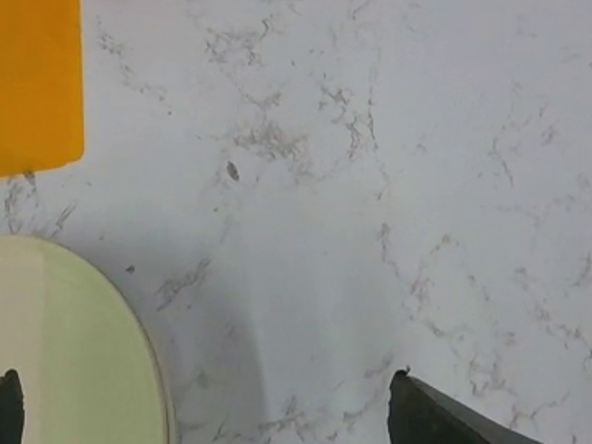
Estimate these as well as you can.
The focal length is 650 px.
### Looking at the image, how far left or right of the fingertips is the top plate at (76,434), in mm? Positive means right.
-59

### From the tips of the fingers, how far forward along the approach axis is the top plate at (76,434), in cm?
6

